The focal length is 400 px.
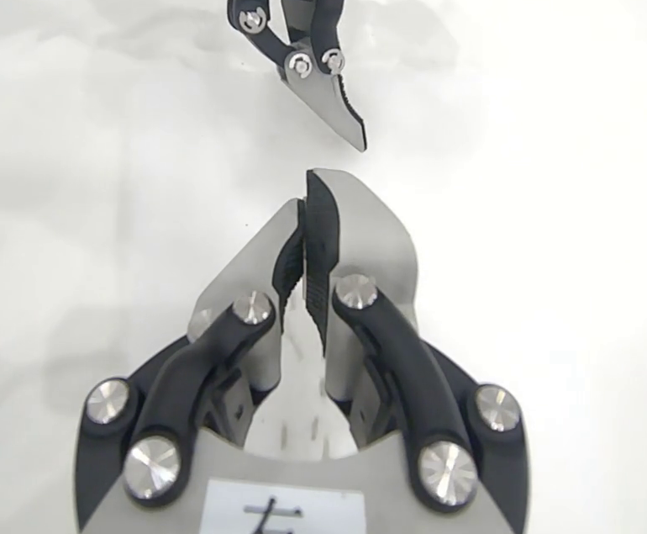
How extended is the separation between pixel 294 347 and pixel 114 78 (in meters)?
0.149

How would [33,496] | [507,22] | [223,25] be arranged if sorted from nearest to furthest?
[33,496] → [223,25] → [507,22]

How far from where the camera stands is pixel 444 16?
0.210 m

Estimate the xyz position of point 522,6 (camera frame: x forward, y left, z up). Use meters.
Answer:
(0.222, -0.121, 0.154)

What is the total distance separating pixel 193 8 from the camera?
0.180 m

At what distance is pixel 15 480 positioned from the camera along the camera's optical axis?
0.145 m

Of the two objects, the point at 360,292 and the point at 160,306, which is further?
the point at 160,306

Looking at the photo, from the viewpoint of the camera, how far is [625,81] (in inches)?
9.06

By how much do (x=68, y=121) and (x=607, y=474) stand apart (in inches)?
11.35

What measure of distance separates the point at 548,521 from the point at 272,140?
0.663ft

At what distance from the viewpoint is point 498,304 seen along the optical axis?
0.194 metres

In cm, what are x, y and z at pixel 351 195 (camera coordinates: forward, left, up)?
(10.3, -0.8, 1.9)

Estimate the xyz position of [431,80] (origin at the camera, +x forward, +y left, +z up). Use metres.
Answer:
(0.202, -0.058, 0.098)

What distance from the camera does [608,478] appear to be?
0.196 meters

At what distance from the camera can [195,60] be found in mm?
177

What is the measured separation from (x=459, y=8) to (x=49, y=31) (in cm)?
22.2

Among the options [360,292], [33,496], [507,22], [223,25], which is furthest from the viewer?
[507,22]

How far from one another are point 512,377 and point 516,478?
0.132 m

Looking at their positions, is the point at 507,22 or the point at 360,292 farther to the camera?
the point at 507,22

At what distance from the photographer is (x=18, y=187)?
154mm

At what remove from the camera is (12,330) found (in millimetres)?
149

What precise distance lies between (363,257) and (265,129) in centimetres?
11.2

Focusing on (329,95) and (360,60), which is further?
(360,60)
